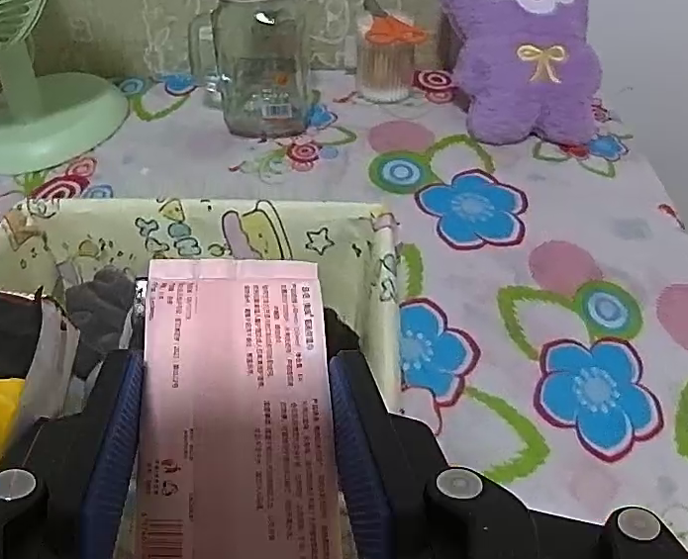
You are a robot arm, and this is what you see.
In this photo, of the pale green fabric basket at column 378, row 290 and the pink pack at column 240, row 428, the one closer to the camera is the pink pack.
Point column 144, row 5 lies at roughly 0.56 meters from the camera.
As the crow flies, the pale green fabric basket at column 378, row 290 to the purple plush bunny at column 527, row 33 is 0.33 meters.
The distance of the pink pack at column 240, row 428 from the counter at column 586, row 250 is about 0.35 meters.
